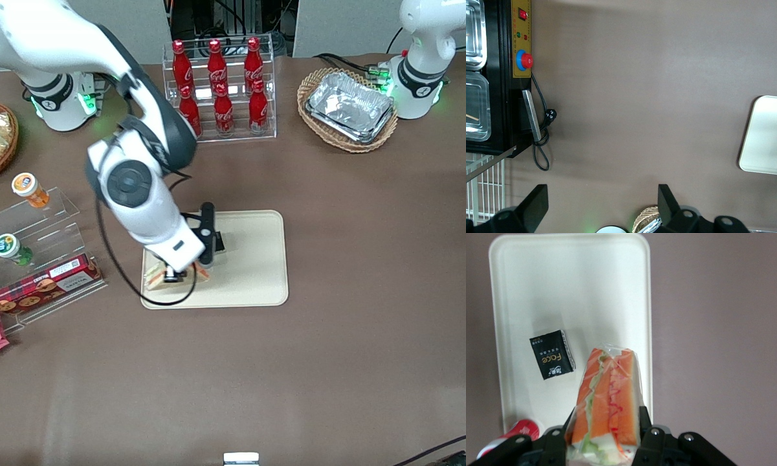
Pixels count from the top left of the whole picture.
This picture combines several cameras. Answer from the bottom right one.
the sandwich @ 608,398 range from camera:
0.13 meters
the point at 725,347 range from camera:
0.34 meters
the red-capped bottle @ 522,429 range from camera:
0.31 meters
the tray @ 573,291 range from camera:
0.32 meters
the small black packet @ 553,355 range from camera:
0.31 meters
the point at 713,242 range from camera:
0.32 meters
